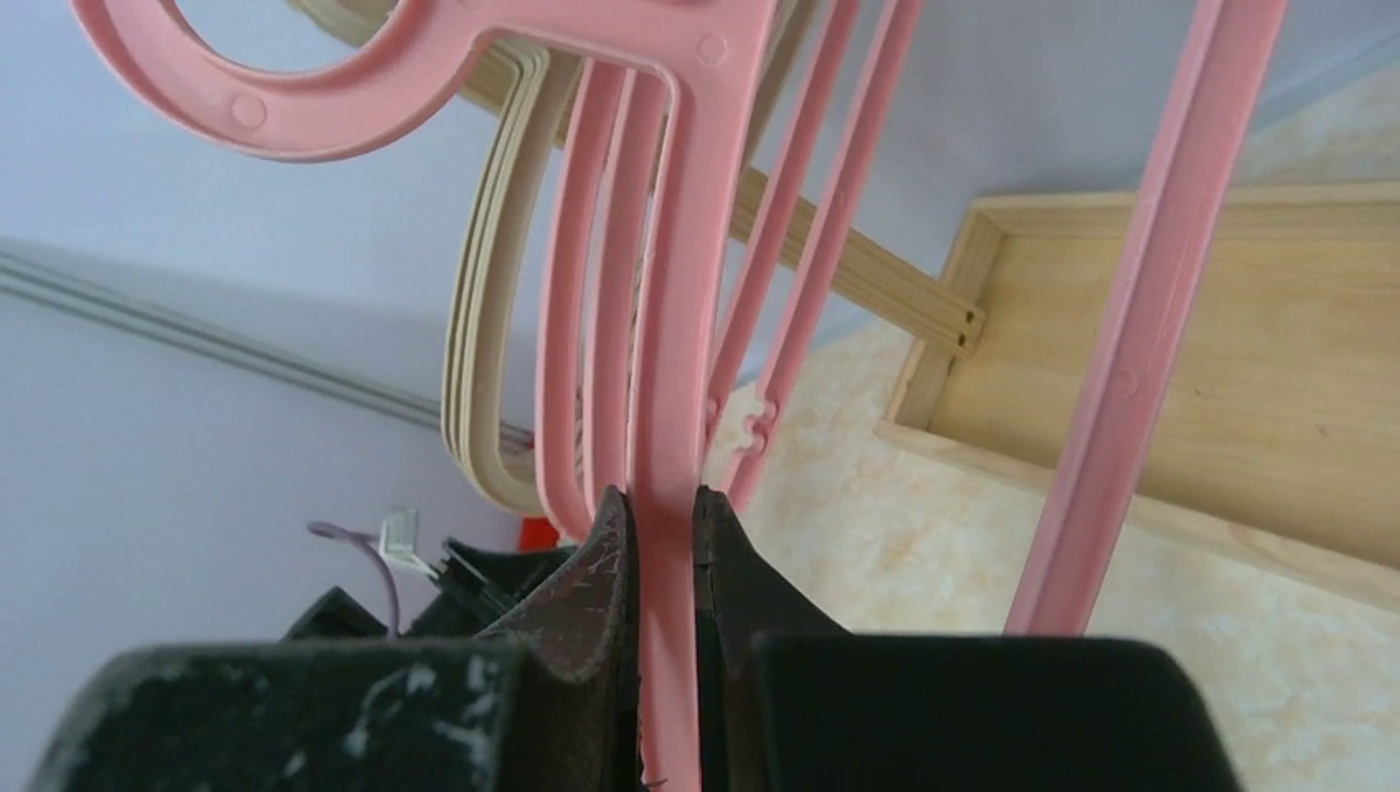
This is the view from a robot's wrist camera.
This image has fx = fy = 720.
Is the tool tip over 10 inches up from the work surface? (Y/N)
Y.
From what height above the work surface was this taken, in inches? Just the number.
21.7
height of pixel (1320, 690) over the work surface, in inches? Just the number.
0.0
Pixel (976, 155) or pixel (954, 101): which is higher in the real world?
pixel (954, 101)
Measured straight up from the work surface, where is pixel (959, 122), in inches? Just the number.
5.3
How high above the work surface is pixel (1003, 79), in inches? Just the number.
5.9
